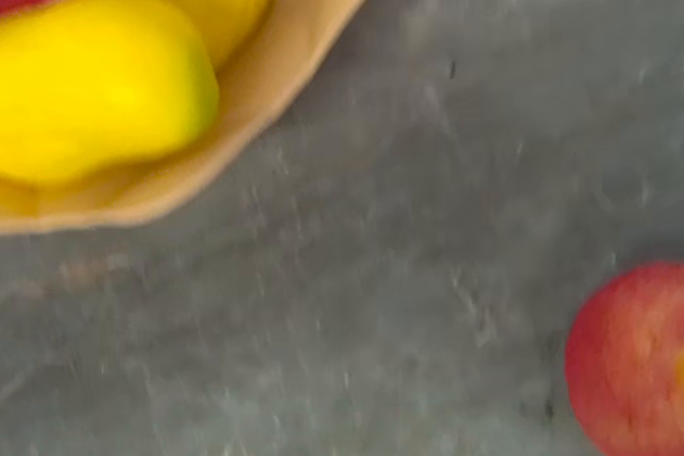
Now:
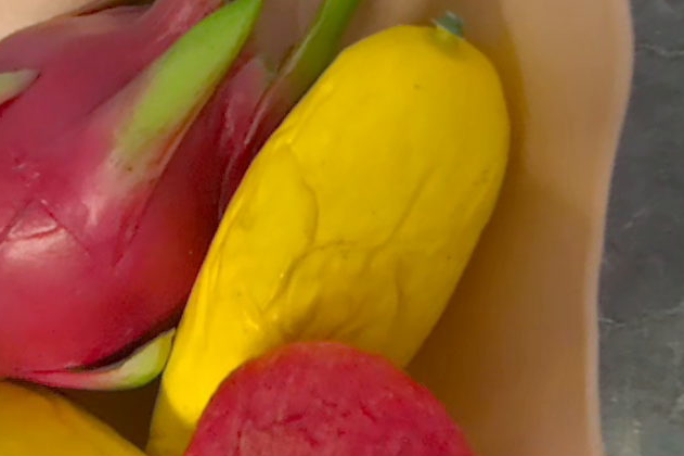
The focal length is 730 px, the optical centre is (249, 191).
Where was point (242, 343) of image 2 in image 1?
out of view
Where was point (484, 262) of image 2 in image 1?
out of view
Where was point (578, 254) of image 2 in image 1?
out of view
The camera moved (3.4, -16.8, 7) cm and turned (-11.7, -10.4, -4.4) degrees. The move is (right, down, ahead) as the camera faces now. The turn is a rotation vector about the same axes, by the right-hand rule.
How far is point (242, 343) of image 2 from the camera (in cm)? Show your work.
Same point in image 1: out of view, so can't triangulate
Estimated depth ≈ 15.0 cm
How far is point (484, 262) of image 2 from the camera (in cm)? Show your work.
Same point in image 1: out of view, so can't triangulate
Estimated depth ≈ 15.4 cm
